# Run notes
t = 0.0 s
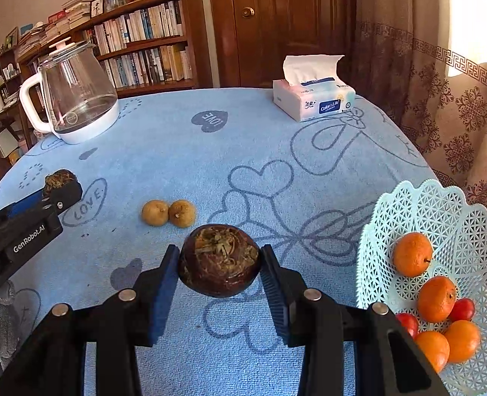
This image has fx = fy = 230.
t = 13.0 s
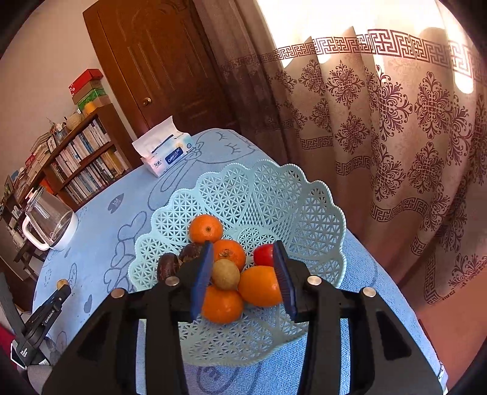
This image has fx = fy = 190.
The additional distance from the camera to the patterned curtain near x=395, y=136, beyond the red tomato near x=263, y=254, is 8.2 cm.
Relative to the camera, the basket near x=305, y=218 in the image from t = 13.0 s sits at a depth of 18.1 cm.
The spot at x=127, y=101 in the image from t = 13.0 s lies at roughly 106.7 cm from the camera.
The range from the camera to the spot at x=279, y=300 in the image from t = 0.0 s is 8.0 cm.
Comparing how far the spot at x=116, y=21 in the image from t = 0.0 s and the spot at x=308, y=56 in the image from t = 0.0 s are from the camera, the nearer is the spot at x=308, y=56 in the image from t = 0.0 s.
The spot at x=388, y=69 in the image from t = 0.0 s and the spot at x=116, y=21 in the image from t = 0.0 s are 142.1 cm apart.
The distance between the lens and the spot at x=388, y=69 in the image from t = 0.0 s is 70.7 cm.
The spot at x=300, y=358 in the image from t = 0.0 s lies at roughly 13.6 cm from the camera.
